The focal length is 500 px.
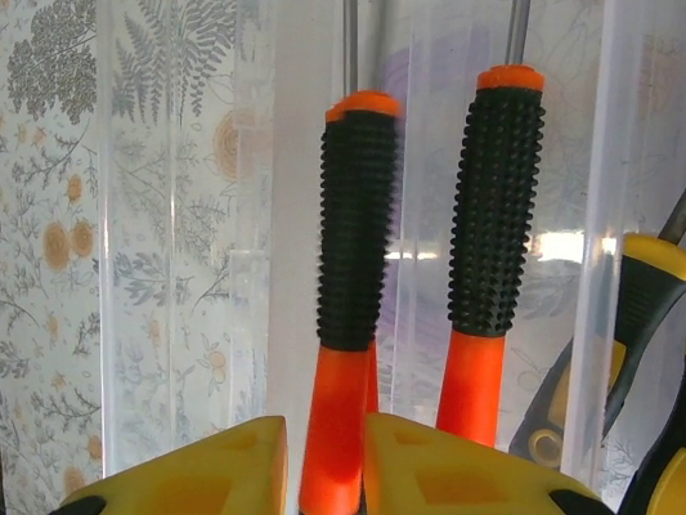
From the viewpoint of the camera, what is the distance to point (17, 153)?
1.368ft

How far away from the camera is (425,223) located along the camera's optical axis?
0.221 metres

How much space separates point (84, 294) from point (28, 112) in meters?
0.164

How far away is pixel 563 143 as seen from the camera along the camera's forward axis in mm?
189

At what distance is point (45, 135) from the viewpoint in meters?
0.390

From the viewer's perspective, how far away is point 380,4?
0.224m

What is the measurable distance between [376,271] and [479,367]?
0.082 feet

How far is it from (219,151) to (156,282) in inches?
4.02

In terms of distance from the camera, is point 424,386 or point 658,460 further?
point 424,386

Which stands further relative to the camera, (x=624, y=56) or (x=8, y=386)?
(x=8, y=386)

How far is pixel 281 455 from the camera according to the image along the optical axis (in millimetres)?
81

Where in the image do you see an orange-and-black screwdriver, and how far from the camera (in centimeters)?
(355, 224), 9.1 centimeters

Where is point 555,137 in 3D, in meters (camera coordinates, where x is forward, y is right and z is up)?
(0.190, 0.079, 0.045)

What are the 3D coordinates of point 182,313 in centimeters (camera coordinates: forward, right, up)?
(31.5, -10.2, -3.5)

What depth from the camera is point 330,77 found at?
242 mm

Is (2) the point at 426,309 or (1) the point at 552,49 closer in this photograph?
(1) the point at 552,49

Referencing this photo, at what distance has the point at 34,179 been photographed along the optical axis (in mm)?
405

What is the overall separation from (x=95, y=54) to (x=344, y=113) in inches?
12.91
